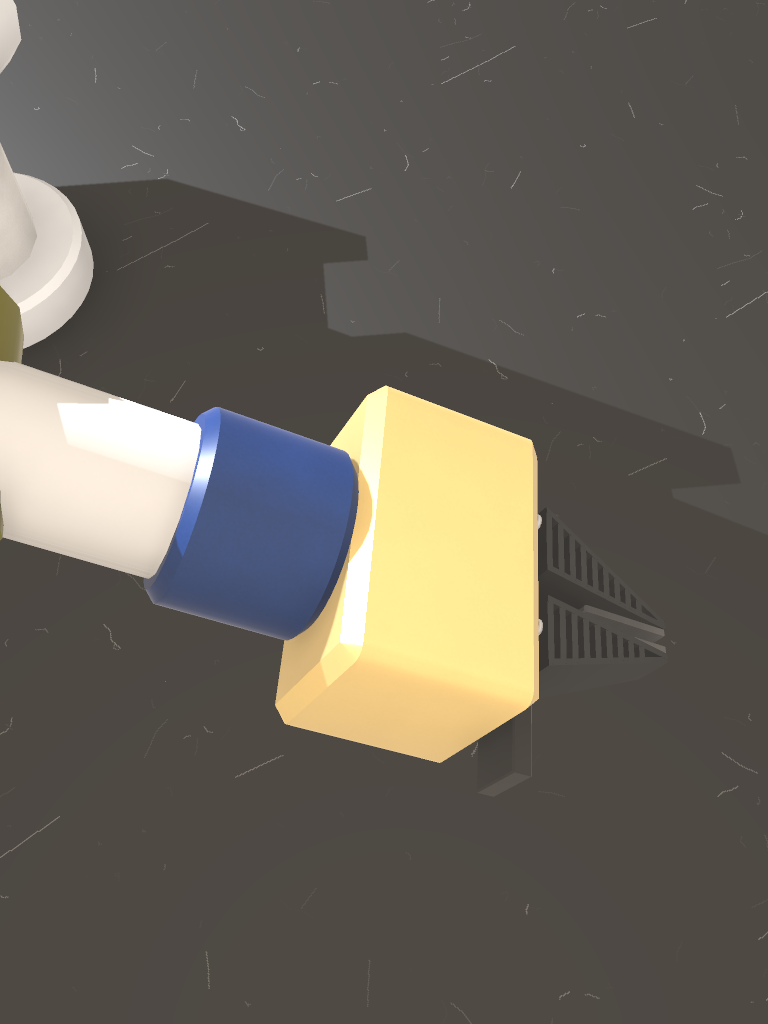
Give me the depth of point (10, 548). The distance between the lens and point (10, 548) is 0.554 m.
Say how far point (326, 433) is from point (132, 15). From point (326, 433) to point (132, 15) it is 0.391 m.
Check: point (104, 645) nearer than 0.3 m to camera? no
Which has more distance from the camera: point (272, 688) or point (591, 174)? Comparing how far point (591, 174) and point (272, 688) are from the camera, the farther is point (591, 174).
How far do you reckon point (10, 548) is from point (591, 174)? The distance from point (10, 548) to point (591, 174) is 0.429 m.
